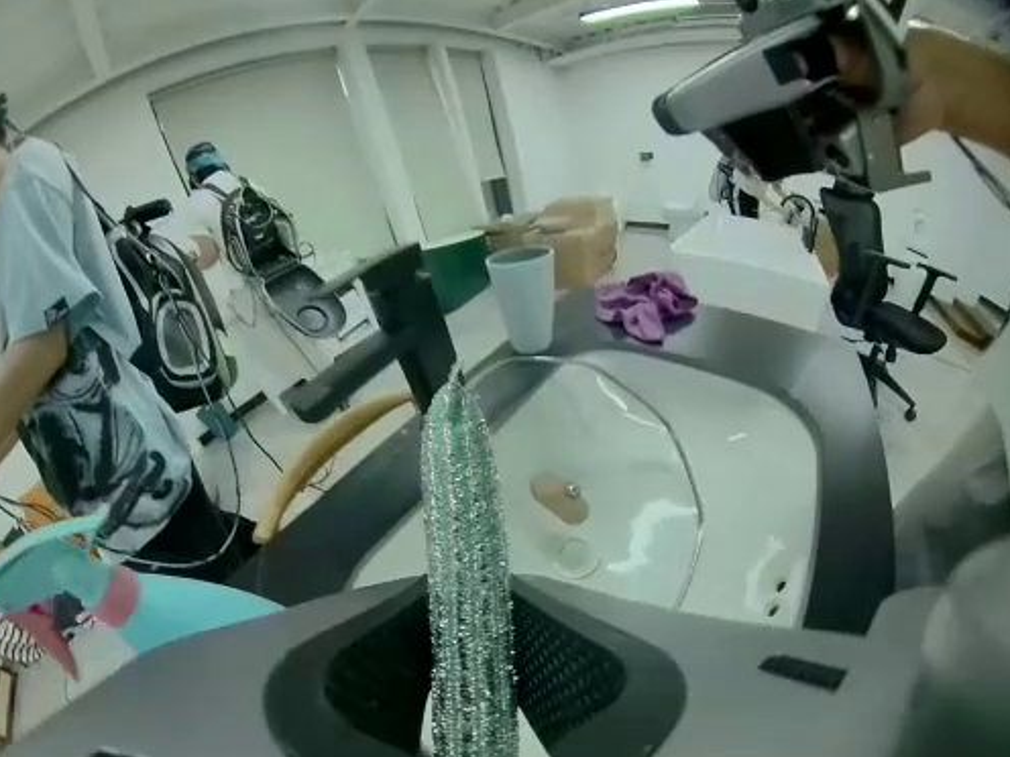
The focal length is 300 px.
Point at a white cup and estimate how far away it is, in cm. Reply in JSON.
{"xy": [520, 273], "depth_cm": 32.8}
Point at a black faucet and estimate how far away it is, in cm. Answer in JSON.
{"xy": [412, 334], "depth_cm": 25.9}
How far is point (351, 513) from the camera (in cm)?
29.5
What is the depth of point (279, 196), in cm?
193.8
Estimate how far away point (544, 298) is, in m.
0.354
